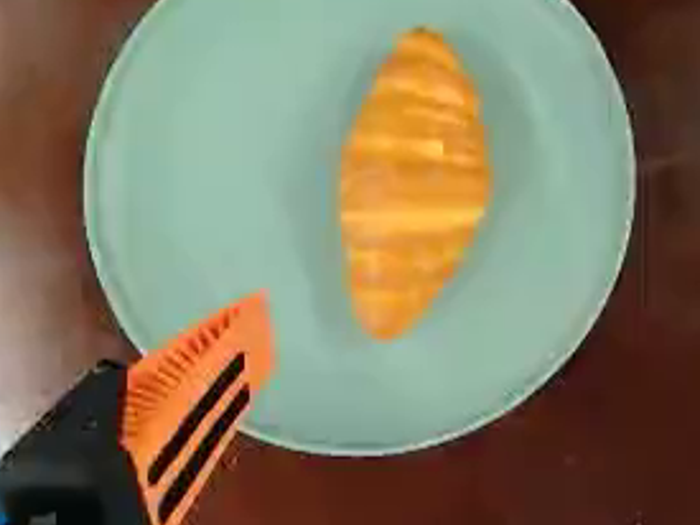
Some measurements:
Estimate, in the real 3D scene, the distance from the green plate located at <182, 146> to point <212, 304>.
78 millimeters.
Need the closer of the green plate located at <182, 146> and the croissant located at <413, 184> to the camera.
The croissant.
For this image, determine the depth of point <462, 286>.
298 millimeters.
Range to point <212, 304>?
323 millimeters.
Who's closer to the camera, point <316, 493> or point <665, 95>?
Point <665, 95>.
